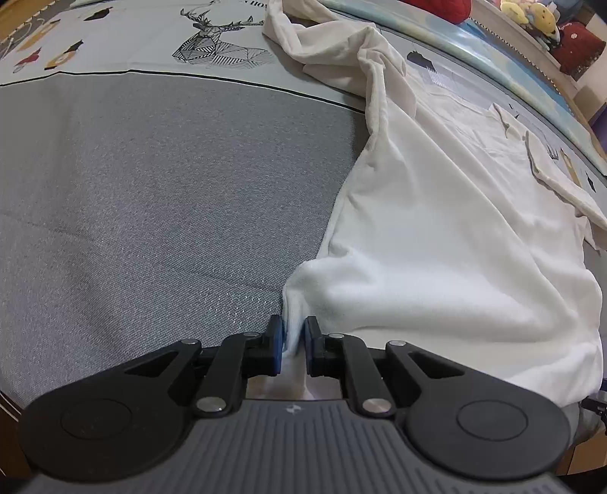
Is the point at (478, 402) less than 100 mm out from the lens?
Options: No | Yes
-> Yes
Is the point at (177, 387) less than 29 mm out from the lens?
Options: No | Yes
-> No
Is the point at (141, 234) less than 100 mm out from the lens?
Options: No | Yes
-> No
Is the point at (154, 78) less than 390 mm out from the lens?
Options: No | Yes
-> Yes
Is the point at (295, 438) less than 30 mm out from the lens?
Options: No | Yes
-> No
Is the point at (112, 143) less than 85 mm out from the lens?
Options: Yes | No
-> No
